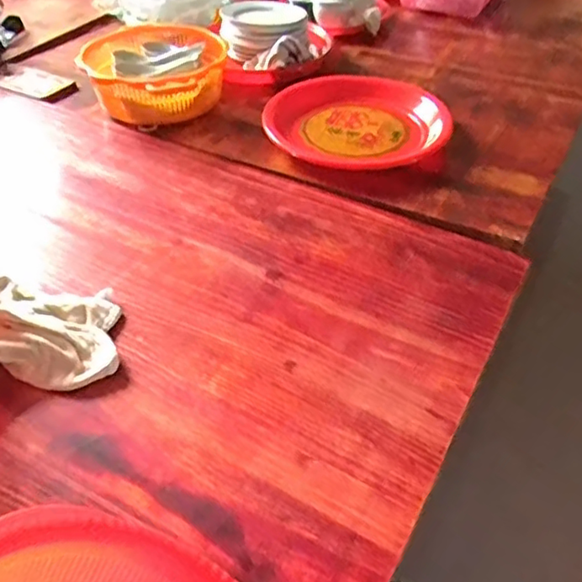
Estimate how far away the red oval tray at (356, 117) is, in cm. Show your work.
Opposite edges: (261, 122), (452, 122)
Physical size ≈ 27.1 cm
Size in pixels = 452 - 261 = 191 px
Focal length ≈ 610 px
Depth = focal length × physical size / size in pixels = 610 × 27.1 / 191 = 86.5 cm
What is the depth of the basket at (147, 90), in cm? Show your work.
Opposite edges: (75, 61), (226, 61)
Physical size ≈ 23.0 cm
Size in pixels = 226 - 75 = 151 px
Depth = focal length × physical size / size in pixels = 610 × 23.0 / 151 = 92.9 cm
